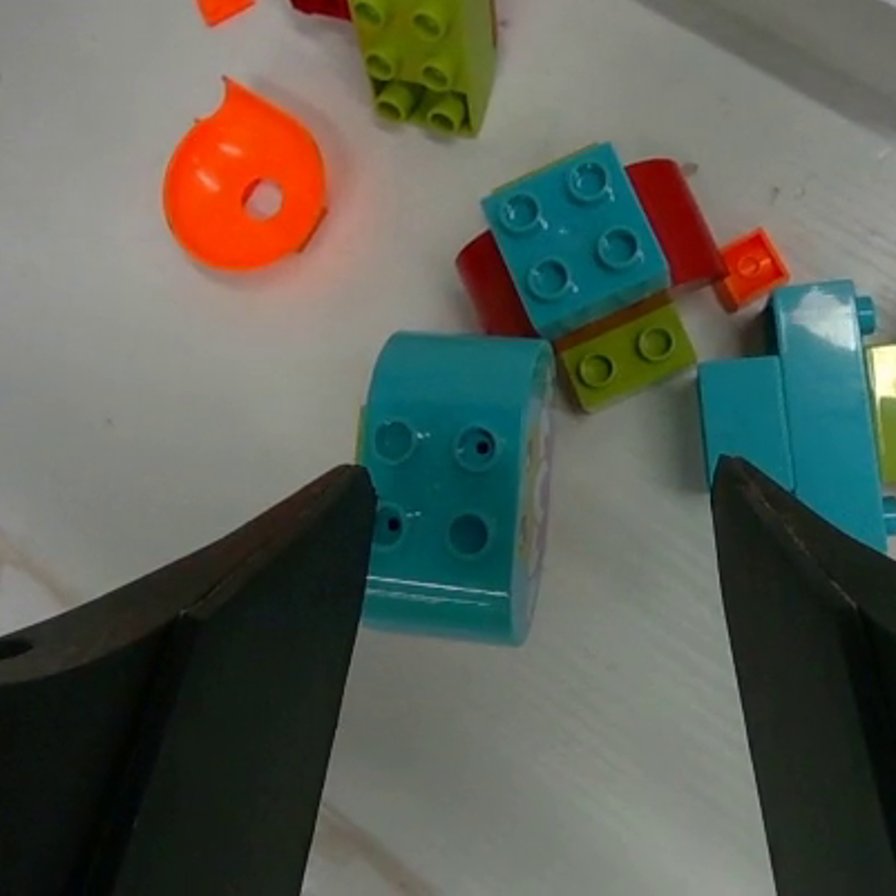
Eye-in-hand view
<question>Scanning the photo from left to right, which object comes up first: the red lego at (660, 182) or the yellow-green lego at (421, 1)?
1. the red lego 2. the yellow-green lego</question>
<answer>2. the yellow-green lego</answer>
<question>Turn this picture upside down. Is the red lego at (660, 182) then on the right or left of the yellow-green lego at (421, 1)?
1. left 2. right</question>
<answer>1. left</answer>
